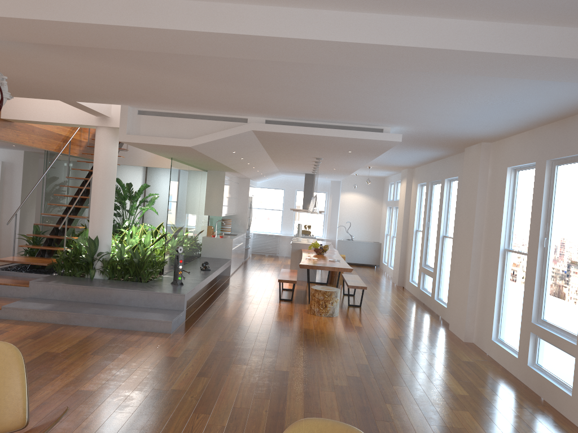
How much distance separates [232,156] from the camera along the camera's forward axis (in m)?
7.94

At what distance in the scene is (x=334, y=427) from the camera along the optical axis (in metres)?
2.17

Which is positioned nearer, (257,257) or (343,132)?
(343,132)

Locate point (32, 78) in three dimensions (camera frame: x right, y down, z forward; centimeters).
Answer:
(-254, -137, 496)

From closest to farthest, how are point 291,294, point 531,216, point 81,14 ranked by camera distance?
1. point 81,14
2. point 531,216
3. point 291,294

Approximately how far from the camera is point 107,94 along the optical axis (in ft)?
17.9

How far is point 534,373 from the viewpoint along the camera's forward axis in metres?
5.02

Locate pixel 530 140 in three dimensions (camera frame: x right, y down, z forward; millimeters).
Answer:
(2670, -846, 5539)

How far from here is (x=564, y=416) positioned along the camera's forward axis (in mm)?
4395

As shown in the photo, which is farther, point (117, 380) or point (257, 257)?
point (257, 257)

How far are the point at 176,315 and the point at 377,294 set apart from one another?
500 centimetres

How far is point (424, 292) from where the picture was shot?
31.2 feet

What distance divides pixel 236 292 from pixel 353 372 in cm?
428

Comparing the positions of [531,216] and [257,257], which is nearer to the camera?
[531,216]

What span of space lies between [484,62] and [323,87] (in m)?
1.59

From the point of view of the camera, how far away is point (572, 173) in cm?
475

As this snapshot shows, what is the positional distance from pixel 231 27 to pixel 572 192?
3633 mm

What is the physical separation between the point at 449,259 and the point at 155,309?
484cm

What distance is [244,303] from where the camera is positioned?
818 cm

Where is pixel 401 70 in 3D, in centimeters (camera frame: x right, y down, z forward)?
(81, -106, 364)

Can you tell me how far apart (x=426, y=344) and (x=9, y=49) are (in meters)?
5.59

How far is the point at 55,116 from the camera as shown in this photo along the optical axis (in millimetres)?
7226

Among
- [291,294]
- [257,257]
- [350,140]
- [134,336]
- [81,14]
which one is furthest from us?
[257,257]
